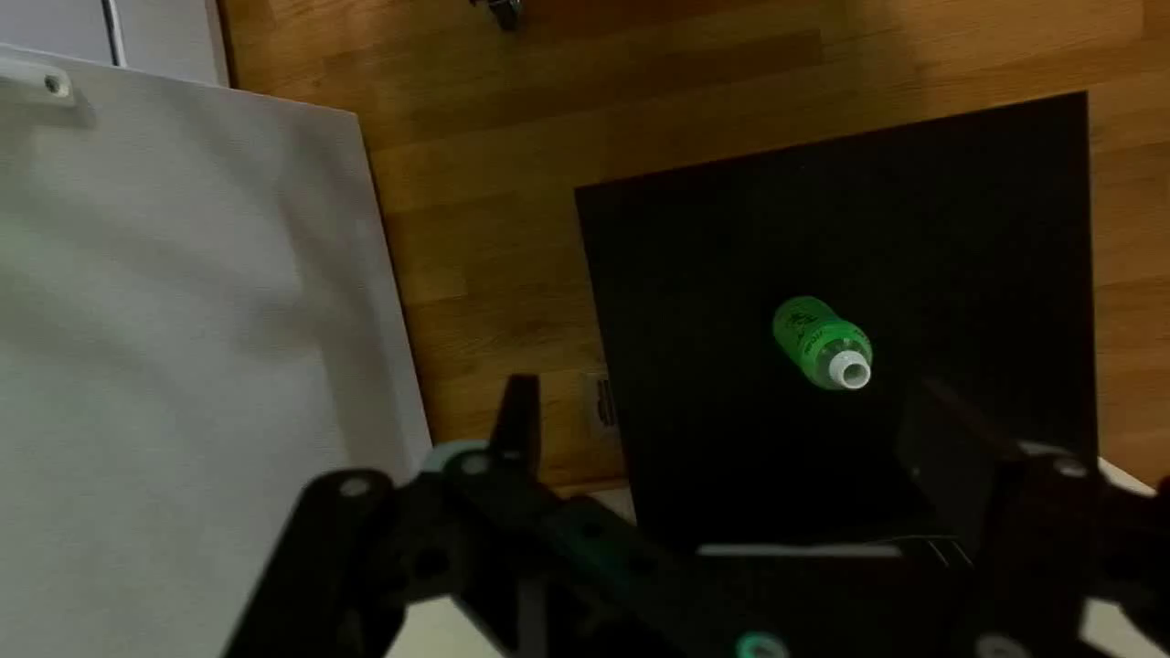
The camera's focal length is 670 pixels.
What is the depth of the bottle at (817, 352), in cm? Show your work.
True size ≈ 6.2 cm
Edge pixels: (802, 373), (842, 318)
Size in pixels = √((842 − 802)² + (373 − 318)²) = 68 px
Depth = focal length × true size ÷ size in pixels = 670 × 6.2 ÷ 68 = 61.1 cm
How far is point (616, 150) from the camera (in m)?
1.181
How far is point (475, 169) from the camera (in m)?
1.212
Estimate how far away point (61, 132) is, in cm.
62.4
